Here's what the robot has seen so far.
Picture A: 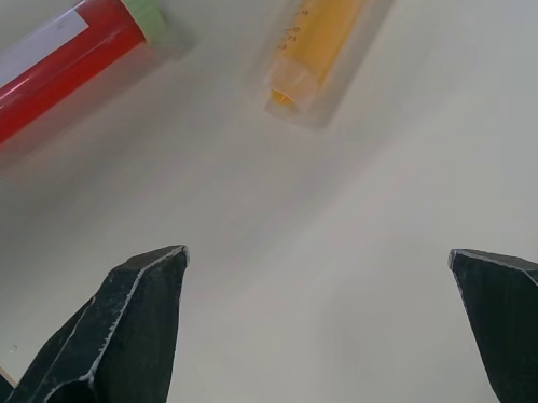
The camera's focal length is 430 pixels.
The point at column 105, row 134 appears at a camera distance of 194 mm.
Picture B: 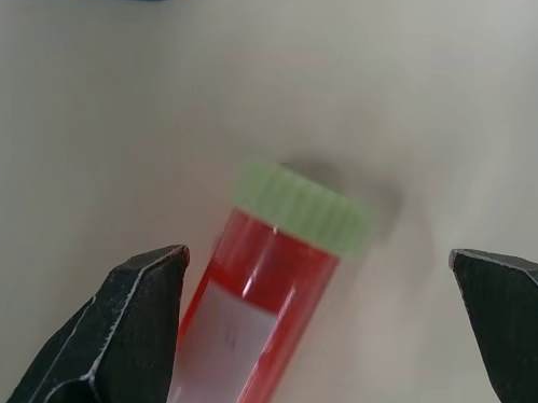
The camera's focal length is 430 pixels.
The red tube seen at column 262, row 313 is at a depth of 99 mm.
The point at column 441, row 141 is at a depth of 119 mm.
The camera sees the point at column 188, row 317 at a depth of 103 mm.
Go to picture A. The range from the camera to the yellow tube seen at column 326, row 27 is 200 mm.
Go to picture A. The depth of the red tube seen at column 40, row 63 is 180 mm.
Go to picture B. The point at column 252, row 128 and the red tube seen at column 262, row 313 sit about 54 mm from each other.
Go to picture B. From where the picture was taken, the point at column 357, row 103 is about 123 mm away.
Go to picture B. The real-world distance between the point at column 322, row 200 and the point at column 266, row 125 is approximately 33 mm.
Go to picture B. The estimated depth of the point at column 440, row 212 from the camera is 117 mm.
